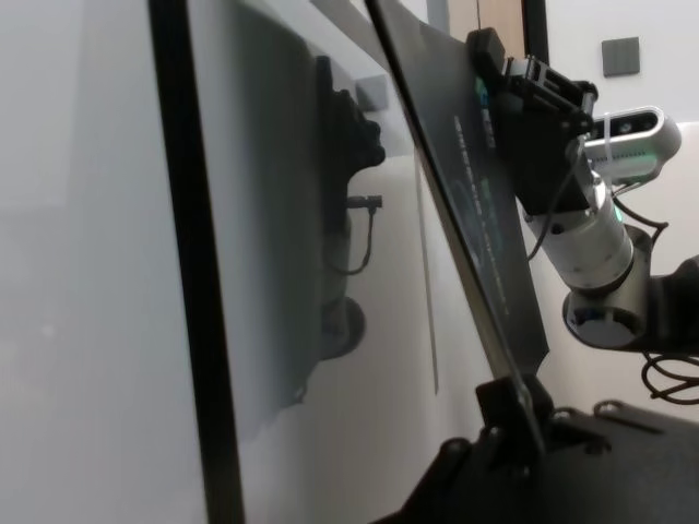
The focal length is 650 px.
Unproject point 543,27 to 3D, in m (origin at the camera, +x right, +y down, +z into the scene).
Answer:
(0.428, -0.568, 1.526)

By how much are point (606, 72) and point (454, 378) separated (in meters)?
1.23

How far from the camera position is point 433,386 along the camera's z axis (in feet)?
1.40

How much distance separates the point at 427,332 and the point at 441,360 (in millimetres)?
47

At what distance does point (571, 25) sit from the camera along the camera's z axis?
1518 millimetres

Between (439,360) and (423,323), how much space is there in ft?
0.18

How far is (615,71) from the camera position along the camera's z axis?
4.918 ft

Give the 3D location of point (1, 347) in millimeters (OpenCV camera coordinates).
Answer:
(-56, 12, 104)

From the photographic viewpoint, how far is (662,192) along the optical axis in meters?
1.38

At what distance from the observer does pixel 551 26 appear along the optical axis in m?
1.53

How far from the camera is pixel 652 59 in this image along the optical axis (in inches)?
58.16

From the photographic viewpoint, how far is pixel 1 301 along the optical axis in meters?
0.10

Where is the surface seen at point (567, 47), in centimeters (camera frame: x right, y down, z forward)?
(48.2, -52.1, 152.3)

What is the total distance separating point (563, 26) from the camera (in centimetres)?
152.3

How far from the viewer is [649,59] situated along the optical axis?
1479 mm
